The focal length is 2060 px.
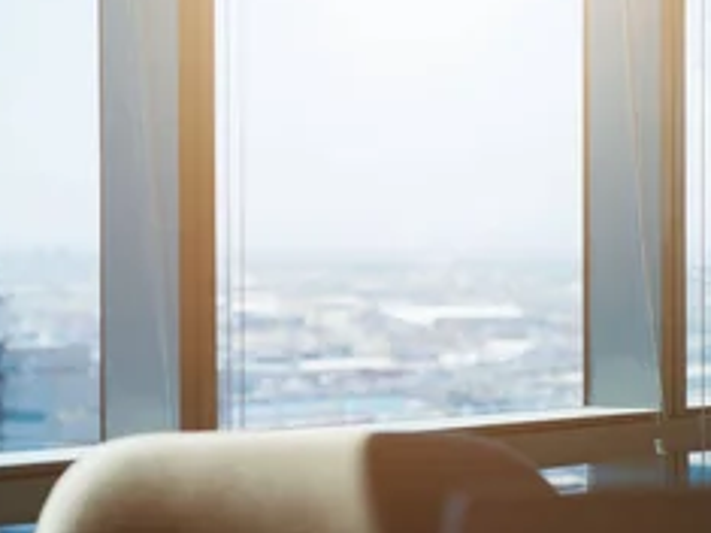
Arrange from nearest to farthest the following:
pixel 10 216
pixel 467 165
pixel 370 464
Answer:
pixel 370 464 < pixel 10 216 < pixel 467 165

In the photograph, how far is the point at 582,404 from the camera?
13.3 feet

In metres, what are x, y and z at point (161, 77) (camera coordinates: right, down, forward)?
(-0.30, -0.29, 3.23)

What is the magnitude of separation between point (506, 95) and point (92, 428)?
3.55 ft

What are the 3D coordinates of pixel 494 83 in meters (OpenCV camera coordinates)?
(0.25, -0.33, 3.78)

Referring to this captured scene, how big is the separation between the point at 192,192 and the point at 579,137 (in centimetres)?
105

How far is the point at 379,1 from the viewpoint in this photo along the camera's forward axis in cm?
352

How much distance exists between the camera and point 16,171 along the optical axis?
3.05 meters

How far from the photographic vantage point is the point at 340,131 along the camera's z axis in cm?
345

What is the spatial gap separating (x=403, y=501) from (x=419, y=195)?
160cm

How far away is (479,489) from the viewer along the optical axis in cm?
204

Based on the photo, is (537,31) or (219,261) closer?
(219,261)

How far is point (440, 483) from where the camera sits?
2.05 m

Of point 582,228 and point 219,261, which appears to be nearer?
point 219,261

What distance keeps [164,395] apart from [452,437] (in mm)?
1181

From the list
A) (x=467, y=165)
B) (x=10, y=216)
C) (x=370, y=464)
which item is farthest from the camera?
(x=467, y=165)

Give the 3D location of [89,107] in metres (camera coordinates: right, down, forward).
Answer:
(-0.41, -0.24, 3.17)

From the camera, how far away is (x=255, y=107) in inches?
131

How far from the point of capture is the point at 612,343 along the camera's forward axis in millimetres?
4024

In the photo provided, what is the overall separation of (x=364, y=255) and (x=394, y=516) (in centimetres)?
149

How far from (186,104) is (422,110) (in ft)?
1.75

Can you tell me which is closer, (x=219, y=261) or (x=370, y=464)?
(x=370, y=464)

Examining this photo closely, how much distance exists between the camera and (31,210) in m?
3.06
